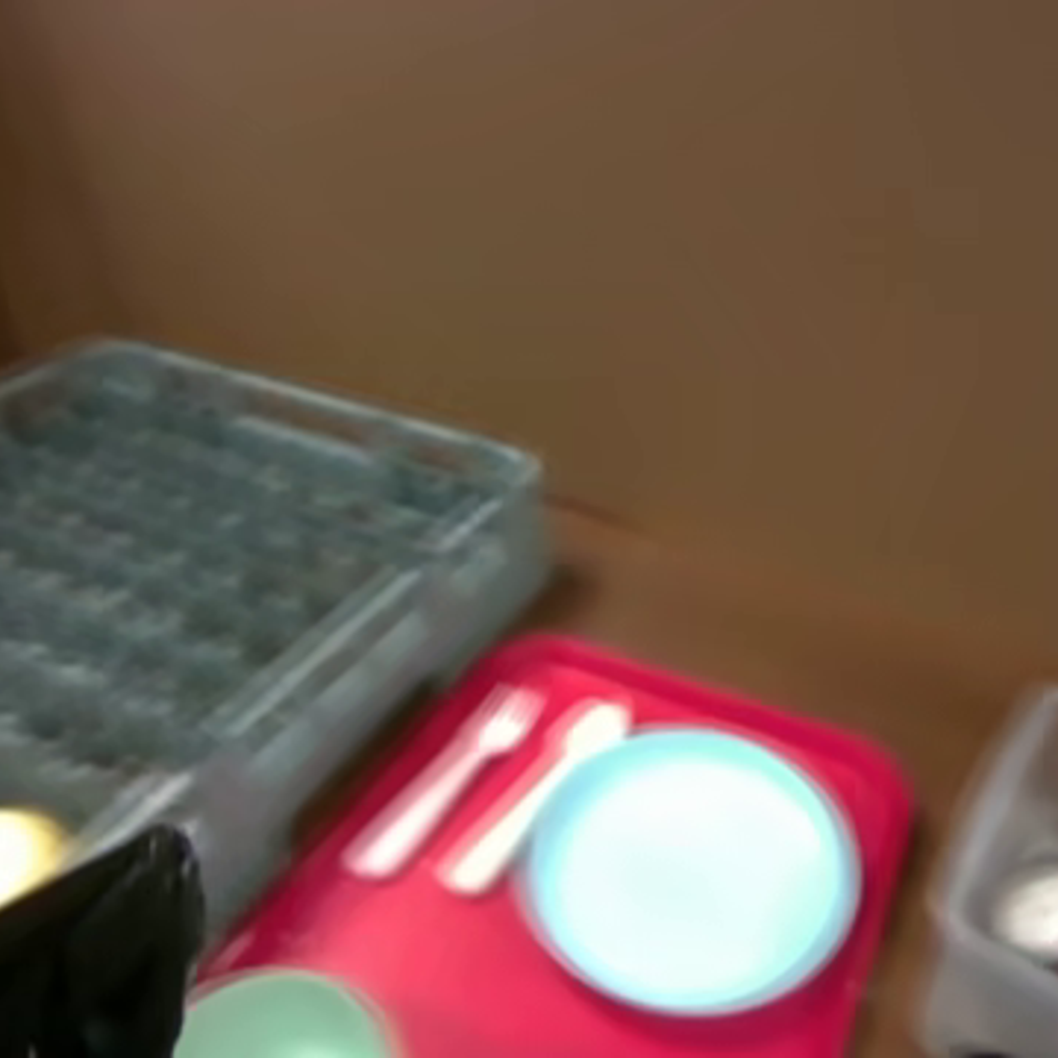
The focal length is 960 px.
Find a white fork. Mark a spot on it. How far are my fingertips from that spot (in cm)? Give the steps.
Where the fingertips would meet: pixel (655, 876), depth ≈ 9.5 cm
White fork: pixel (495, 733), depth ≈ 62.2 cm
Forward = object depth − fingertip depth = 62.2 − 9.5 = 52.7 cm
Right of the fingertips ≈ -10.6 cm
Down from the fingertips ≈ 10.0 cm
Straight-line distance = √(forward² + right² + down²) = √(52.7² + (-10.6)² + 10.0²) = 54.7 cm
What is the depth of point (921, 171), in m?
0.567
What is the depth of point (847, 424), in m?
0.682
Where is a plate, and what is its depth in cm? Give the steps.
Pixel: (689, 868)
Edge pixels: (536, 834), (853, 913)
Apparent span = √((853 − 536)² + (913 − 834)²) = 327 px
Actual span ≈ 18.2 cm
Distance from the camera = focal length × actual span ÷ apparent span = 960 × 18.2 ÷ 327 = 53.4 cm
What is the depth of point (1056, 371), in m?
0.592
